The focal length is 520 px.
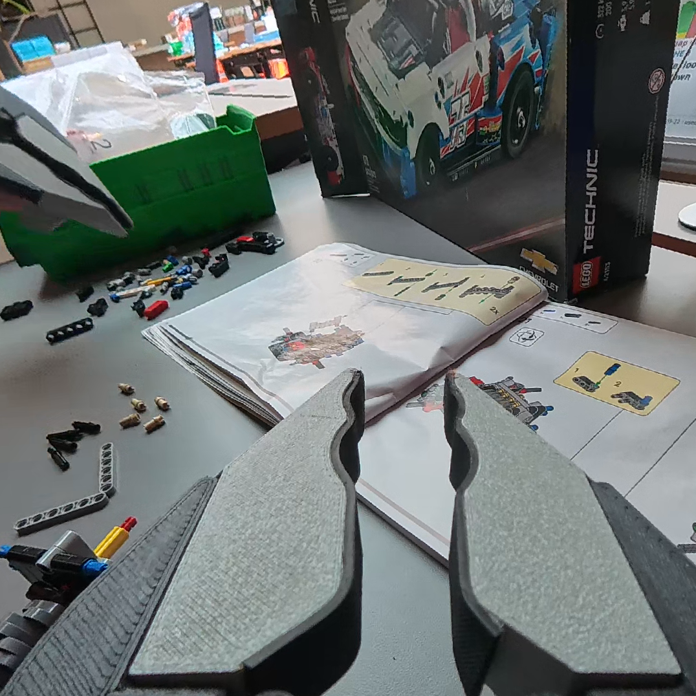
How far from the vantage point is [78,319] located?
1.766ft

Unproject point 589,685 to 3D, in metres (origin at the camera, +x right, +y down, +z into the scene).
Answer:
(0.029, 0.041, 0.054)

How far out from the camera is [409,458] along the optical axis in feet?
0.810

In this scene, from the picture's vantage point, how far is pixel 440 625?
0.173 meters

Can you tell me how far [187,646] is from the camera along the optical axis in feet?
0.209

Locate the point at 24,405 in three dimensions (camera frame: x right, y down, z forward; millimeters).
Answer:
(-233, 47, 410)

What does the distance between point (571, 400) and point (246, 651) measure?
0.228 metres

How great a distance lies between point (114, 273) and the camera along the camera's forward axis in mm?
631

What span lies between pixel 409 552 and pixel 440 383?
111mm

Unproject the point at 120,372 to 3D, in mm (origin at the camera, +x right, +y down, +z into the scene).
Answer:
(-167, 24, 415)

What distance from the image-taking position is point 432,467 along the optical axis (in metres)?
0.237

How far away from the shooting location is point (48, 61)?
4859 millimetres

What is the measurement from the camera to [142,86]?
73.7 centimetres

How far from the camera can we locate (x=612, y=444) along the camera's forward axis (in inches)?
8.63
